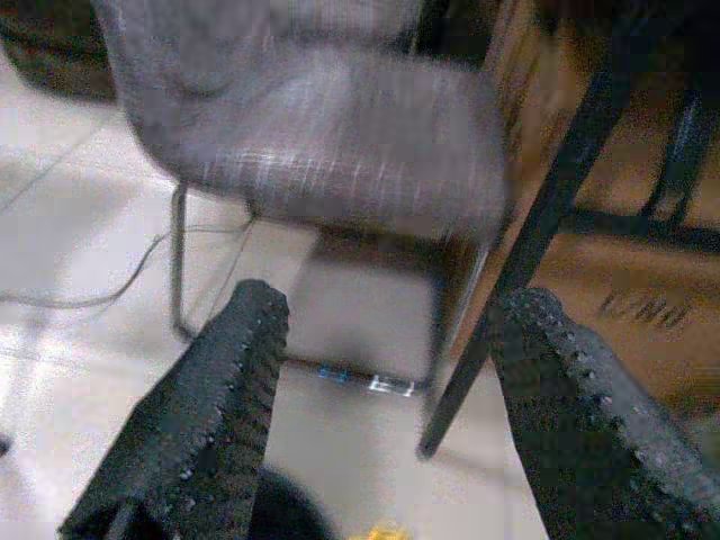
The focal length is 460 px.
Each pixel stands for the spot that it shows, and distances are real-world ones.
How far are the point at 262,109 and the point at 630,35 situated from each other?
461 millimetres

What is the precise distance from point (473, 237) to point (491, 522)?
0.46m

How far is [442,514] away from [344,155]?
1.859 feet

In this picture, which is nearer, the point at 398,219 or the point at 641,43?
the point at 641,43

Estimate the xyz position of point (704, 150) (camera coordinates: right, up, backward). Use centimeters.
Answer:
(30.7, 10.2, -39.8)

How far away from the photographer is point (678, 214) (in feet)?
1.43

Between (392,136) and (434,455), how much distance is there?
1.733ft

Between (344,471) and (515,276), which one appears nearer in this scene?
(515,276)

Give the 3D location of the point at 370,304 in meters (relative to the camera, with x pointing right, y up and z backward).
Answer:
(0.027, -0.083, -0.978)

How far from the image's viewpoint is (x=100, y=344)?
0.85 m

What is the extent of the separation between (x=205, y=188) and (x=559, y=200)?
42.7cm

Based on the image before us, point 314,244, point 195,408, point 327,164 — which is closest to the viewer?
point 195,408

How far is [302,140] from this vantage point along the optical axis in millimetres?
590

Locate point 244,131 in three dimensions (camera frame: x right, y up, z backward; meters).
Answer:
(-0.149, 0.177, -0.595)

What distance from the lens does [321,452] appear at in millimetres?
757

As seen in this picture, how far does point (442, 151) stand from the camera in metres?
0.60

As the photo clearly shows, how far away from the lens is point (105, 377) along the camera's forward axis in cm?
80.8

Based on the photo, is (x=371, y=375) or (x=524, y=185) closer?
(x=524, y=185)

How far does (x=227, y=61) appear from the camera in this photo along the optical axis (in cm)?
65.4

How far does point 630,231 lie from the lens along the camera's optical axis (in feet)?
1.44

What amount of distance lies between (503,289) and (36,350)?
832mm

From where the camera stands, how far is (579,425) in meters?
0.07

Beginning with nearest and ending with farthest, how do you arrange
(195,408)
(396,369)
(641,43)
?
(195,408) → (641,43) → (396,369)
